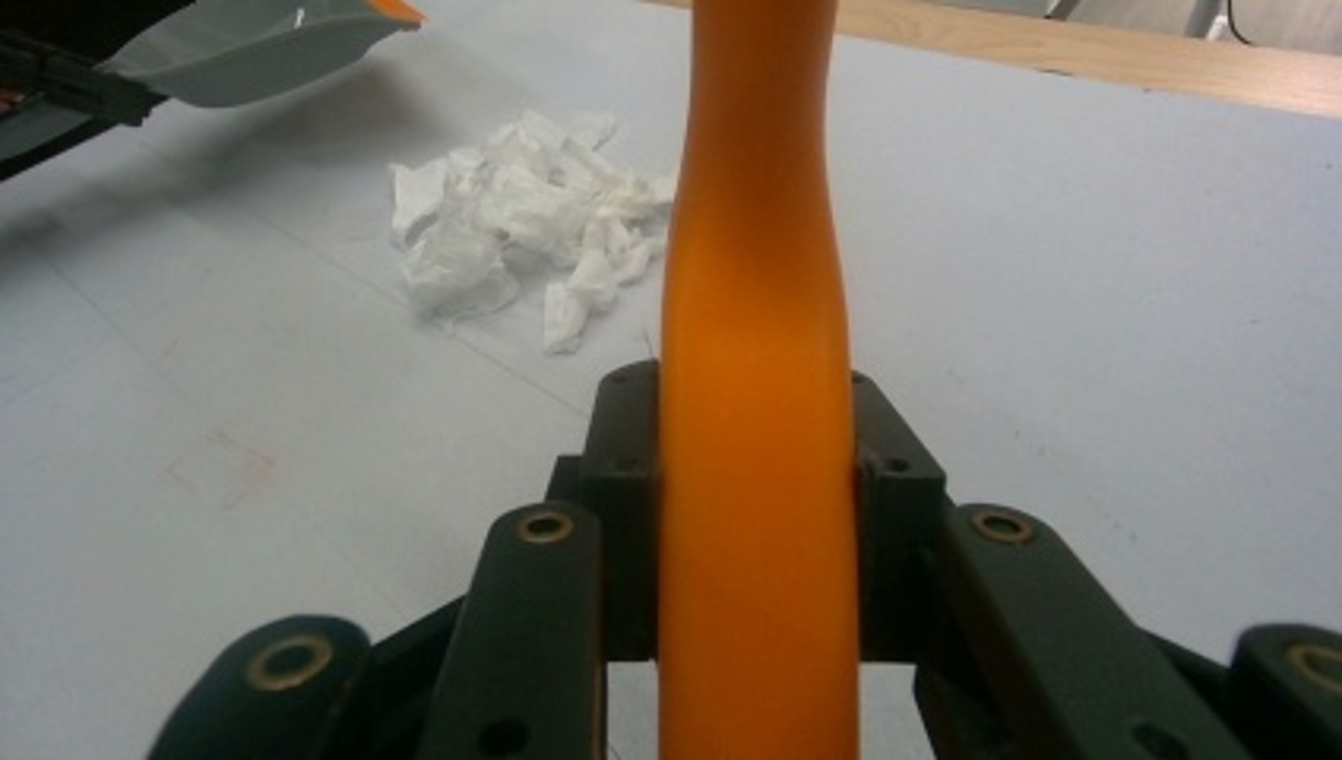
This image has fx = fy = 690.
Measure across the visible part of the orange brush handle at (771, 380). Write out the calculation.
Actual span ≈ 2.3 cm
Opposite edges: (663, 380), (849, 380)
Apparent span = 849 - 663 = 186 px
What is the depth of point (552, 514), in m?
0.074
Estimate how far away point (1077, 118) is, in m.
0.330
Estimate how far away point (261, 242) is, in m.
0.374
